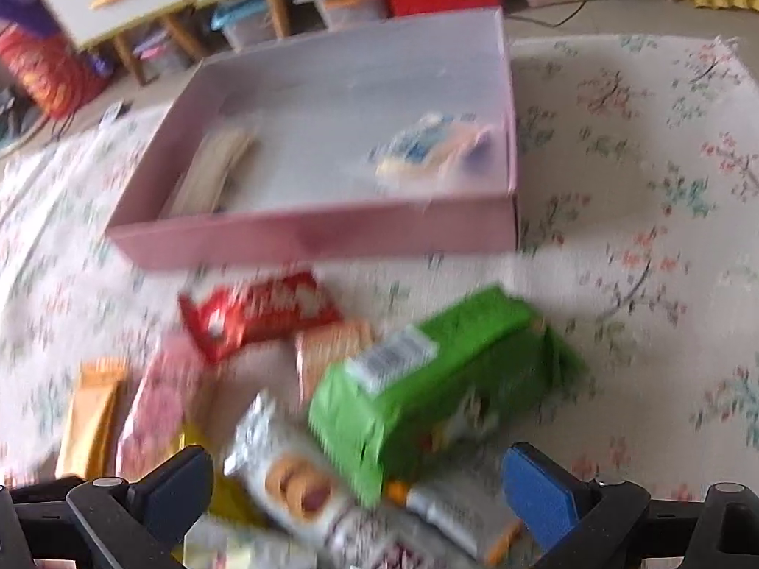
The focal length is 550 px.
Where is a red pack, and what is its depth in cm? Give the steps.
Position in the image: (241, 315)
Opposite edges: (188, 331), (319, 286)
Size in pixels = √((319 - 188)² + (331 - 286)²) = 139 px
Real size ≈ 7.3 cm
Distance = focal length × real size / size in pixels = 550 × 7.3 / 139 = 28.9 cm
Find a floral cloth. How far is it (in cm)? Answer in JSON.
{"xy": [683, 242], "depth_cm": 24.6}
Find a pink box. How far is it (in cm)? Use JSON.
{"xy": [319, 99], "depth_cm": 40.0}
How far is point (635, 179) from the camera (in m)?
0.277
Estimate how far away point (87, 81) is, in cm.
133.3
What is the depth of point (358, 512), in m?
0.200
